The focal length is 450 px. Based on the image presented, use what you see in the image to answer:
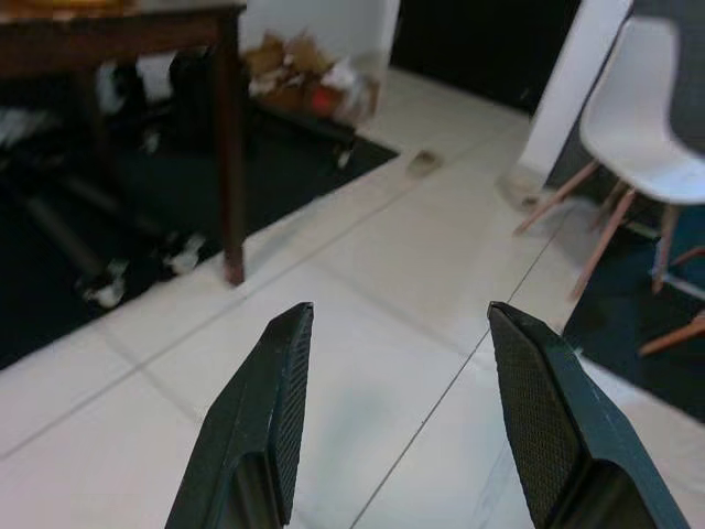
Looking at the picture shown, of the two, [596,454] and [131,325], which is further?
[131,325]

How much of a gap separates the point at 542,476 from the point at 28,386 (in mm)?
1048

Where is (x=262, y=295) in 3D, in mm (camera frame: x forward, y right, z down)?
(1128, -226, 94)

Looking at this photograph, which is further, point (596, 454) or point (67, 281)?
point (67, 281)

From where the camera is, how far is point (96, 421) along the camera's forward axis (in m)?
0.830

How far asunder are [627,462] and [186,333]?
3.404 feet

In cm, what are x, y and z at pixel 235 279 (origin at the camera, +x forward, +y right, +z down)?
(112.5, -29.5, 5.2)

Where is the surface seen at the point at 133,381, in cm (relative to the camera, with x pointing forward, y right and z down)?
(89.9, -44.1, 24.8)

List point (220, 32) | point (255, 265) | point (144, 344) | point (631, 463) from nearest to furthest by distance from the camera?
point (631, 463) < point (220, 32) < point (144, 344) < point (255, 265)

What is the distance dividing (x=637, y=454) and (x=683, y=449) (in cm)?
115.1

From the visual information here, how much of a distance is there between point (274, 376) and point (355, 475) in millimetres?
833

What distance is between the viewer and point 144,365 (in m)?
0.930

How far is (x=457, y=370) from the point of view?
1026mm

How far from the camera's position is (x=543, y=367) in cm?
8.0

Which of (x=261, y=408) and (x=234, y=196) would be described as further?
(x=234, y=196)

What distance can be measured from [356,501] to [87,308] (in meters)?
0.718

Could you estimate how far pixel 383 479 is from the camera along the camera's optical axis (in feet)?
2.702

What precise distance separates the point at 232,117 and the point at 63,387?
0.624 meters

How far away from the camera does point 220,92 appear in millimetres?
846

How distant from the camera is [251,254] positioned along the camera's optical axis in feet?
4.088

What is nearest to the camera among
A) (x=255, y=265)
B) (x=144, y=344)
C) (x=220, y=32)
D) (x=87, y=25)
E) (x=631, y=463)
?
(x=631, y=463)

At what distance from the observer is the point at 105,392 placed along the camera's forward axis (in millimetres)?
873

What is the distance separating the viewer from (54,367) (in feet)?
2.950
